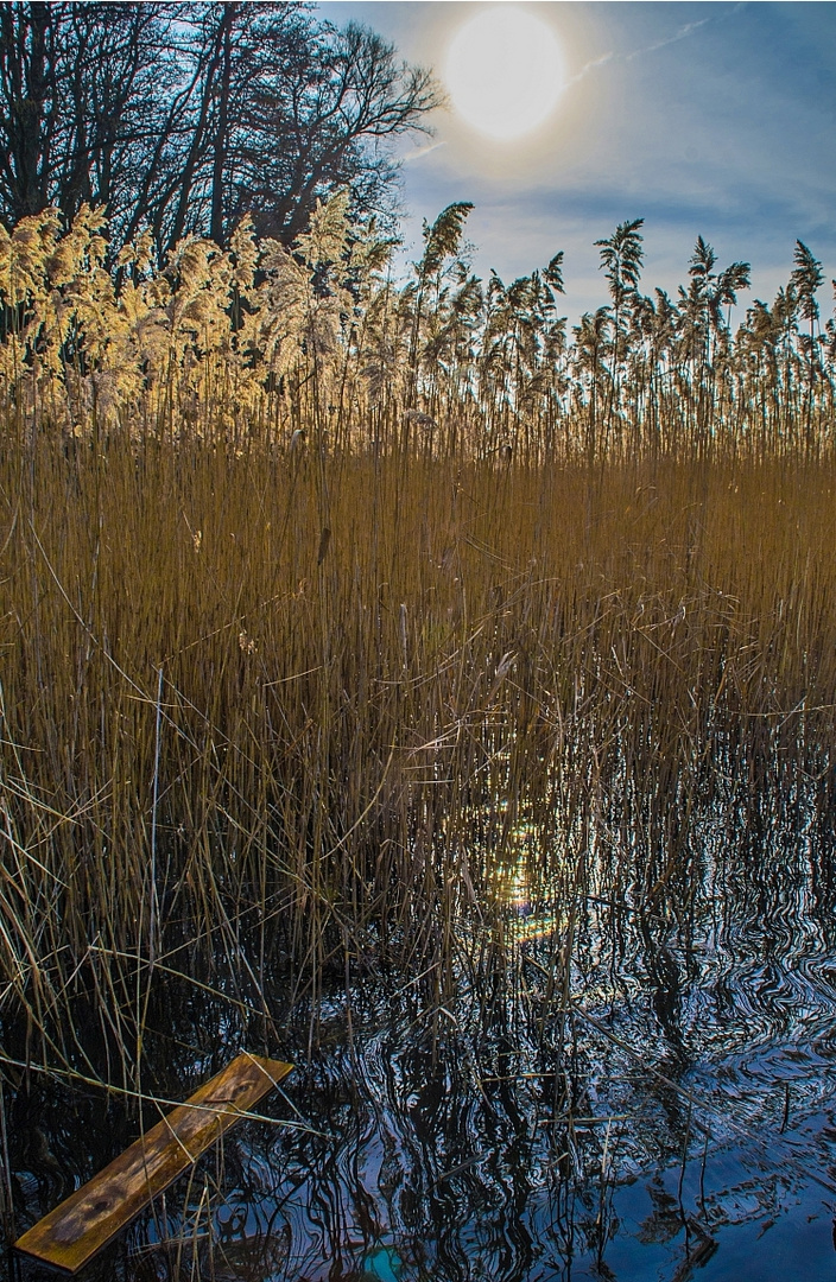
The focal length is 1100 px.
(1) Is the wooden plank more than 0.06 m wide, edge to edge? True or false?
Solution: true
